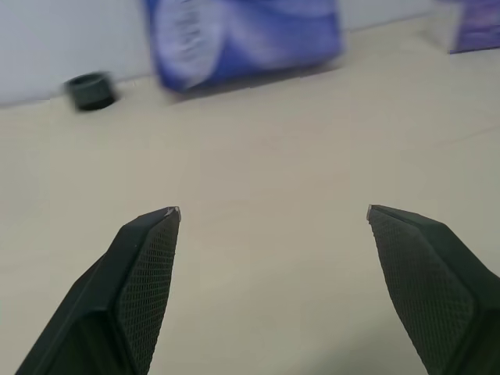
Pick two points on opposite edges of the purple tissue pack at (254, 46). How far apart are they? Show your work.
Actual size ≈ 25.1 cm
Edges: (150, 46), (341, 46)
Size in pixels = 341 - 150 = 191 px
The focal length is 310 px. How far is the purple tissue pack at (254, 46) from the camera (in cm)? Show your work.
Distance from the camera = focal length * actual size / size in pixels = 310 * 25.1 / 191 = 40.7 cm
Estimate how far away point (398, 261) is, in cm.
8.5
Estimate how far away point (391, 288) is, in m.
0.090
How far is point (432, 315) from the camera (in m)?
0.069
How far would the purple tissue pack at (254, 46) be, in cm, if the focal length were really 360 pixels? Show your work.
Distance from the camera = focal length * actual size / size in pixels = 360 * 25.1 / 191 = 47.3 cm
